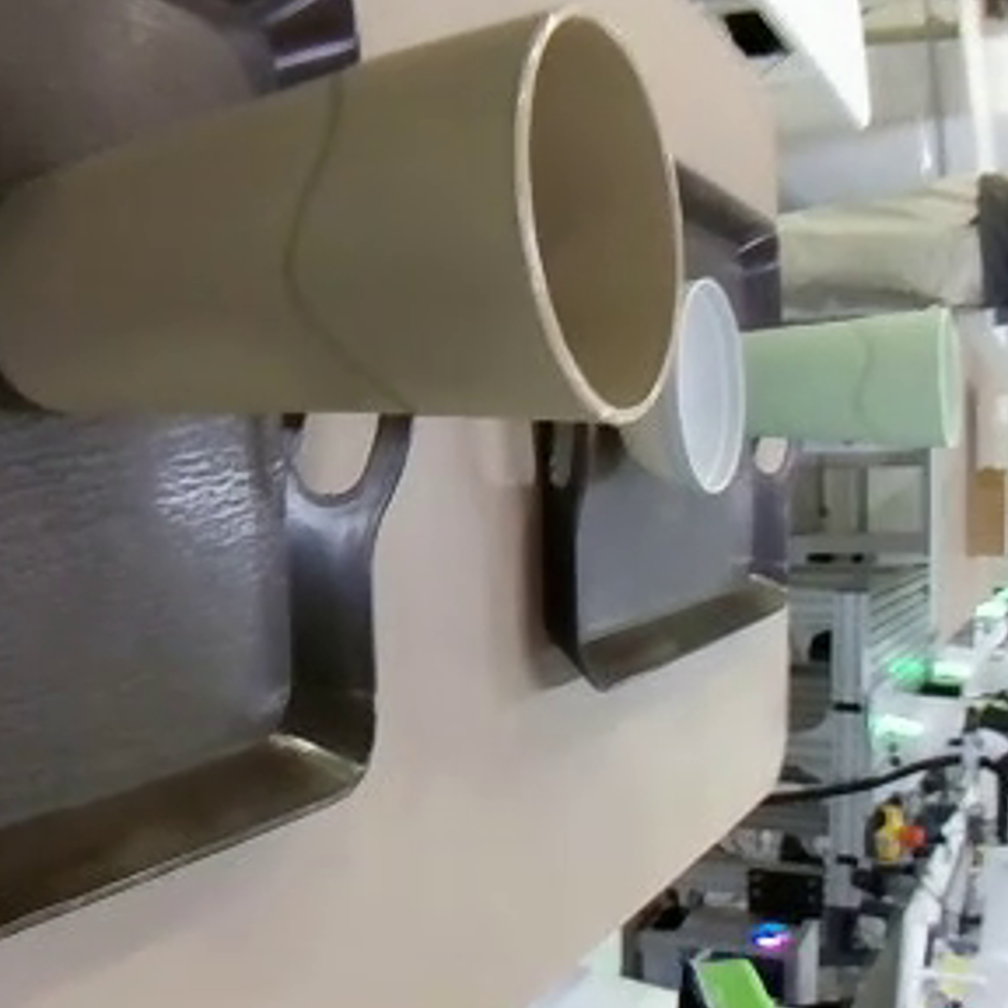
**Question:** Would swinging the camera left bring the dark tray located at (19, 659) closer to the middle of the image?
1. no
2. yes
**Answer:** 2

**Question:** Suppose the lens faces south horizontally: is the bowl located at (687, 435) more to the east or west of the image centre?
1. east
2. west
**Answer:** 2

